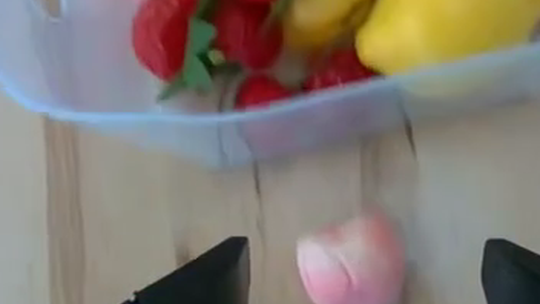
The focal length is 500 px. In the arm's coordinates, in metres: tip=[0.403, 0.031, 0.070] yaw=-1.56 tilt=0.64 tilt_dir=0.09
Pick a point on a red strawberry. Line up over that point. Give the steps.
Red strawberry: at (249, 39)
Spot straight below the gripper: (365, 277)
Gap right in the picture: about -0.033 m
Gap up in the picture: about 0.068 m
Picture right, in the arm's axes = (cos(yaw), sin(yaw)) = (cos(-1.56), sin(-1.56)) = (0.011, -1.000)
Picture up, in the arm's axes = (-sin(yaw), cos(yaw)) = (1.000, 0.011)
Move = gap right * picture right + gap up * picture up = -0.033 * (0.011, -1.000) + 0.068 * (1.000, 0.011) = (0.068, 0.034) m
New position = tip + move = (0.403, 0.031) + (0.068, 0.034) = (0.471, 0.065) m
Length of the move = sqrt(0.068^2 + 0.034^2) = 0.076 m
Lined up before moving (within 0.02 m)? 0.076 >= 0.02, so no
